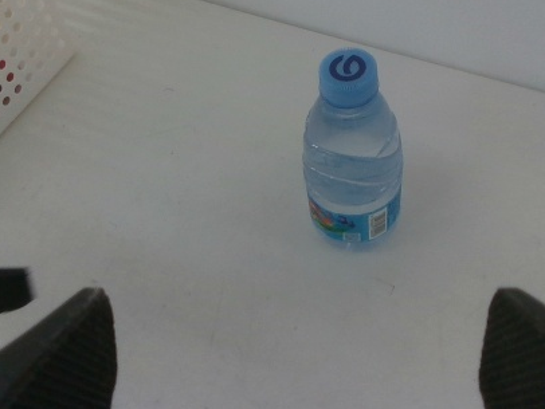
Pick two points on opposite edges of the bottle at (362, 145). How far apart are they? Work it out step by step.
Actual span: about 5.7 cm
Opposite edges: (304, 145), (400, 145)
Span in pixels = 400 - 304 = 96 px
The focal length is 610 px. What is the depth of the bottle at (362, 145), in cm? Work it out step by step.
Distance = focal length * actual span / span in pixels = 610 * 5.7 / 96 = 36.2 cm
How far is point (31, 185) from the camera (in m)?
0.51
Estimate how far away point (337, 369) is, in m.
0.39
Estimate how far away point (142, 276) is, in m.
0.45
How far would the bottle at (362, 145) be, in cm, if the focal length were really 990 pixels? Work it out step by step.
Distance = focal length * actual span / span in pixels = 990 * 5.7 / 96 = 58.8 cm
